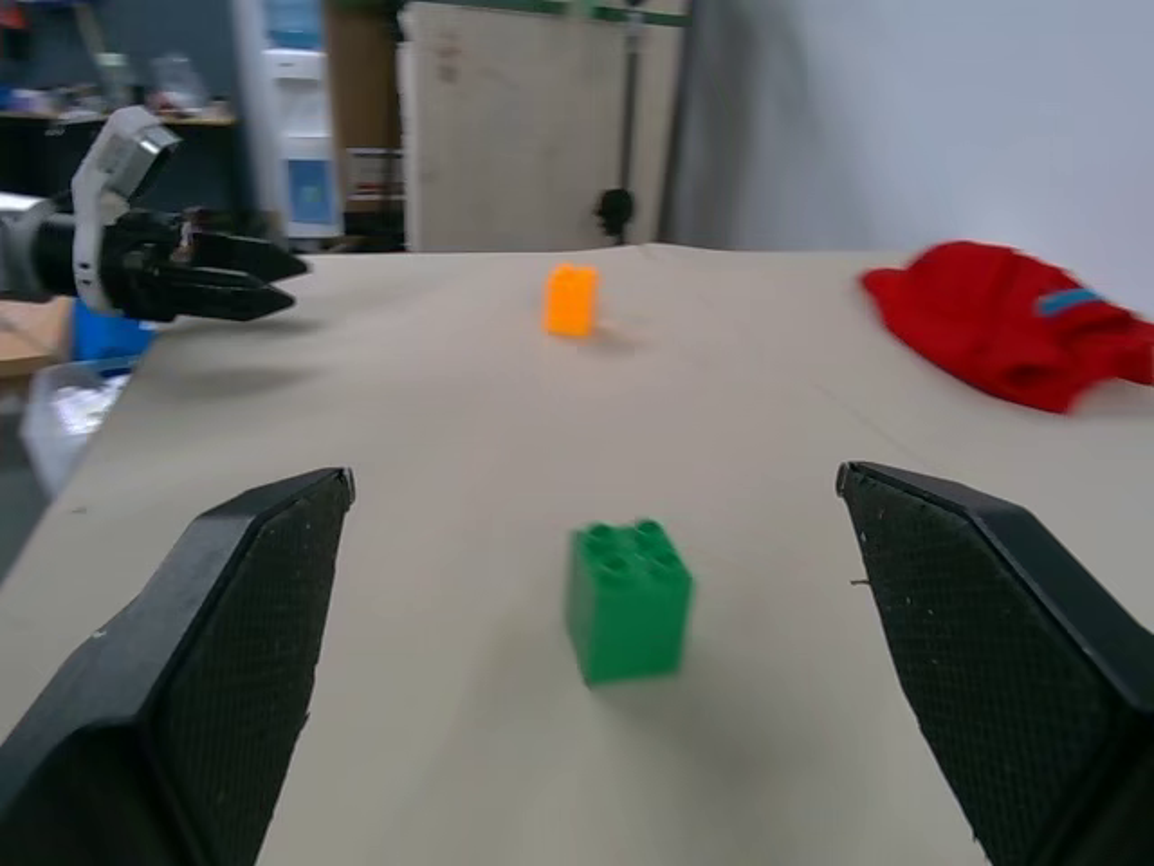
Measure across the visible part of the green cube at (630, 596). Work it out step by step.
Real size ≈ 4.9 cm
Edge pixels: (630, 524), (630, 679)
Size in the image = 679 - 524 = 155 px
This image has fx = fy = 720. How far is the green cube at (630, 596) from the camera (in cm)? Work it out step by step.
Distance = focal length × real size / size in the image = 720 × 4.9 / 155 = 22.8 cm
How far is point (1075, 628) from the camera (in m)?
0.061
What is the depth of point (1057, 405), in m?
0.441
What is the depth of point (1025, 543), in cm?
7.0
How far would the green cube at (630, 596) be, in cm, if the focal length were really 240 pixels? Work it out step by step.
Distance = focal length × real size / size in the image = 240 × 4.9 / 155 = 7.6 cm
